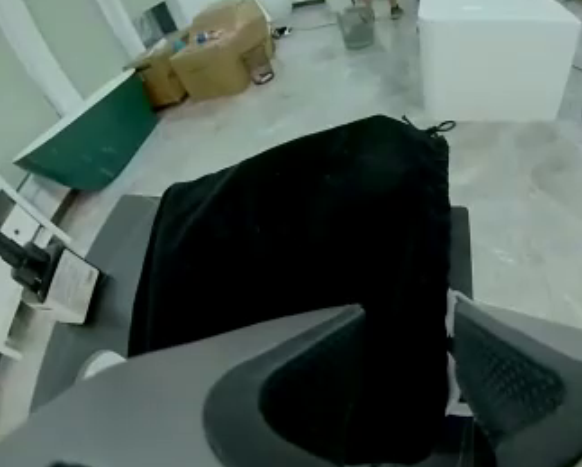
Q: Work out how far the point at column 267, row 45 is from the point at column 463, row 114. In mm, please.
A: 2064
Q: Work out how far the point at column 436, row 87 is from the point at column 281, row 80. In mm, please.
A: 1443
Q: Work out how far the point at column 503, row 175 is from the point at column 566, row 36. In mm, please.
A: 710
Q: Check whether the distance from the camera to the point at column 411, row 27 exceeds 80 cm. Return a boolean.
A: True
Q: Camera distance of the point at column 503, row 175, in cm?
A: 89.5
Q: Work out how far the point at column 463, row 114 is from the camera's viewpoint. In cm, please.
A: 109.9
